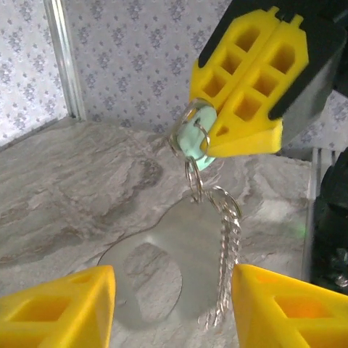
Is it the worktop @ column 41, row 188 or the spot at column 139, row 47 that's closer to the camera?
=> the worktop @ column 41, row 188
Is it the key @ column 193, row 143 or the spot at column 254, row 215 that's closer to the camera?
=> the key @ column 193, row 143
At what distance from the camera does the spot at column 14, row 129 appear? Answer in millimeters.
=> approx. 763 mm
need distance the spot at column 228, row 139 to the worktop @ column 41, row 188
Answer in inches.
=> approx. 21 in
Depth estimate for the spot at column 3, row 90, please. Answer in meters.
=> approx. 0.71 m
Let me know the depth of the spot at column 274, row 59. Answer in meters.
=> approx. 0.12 m
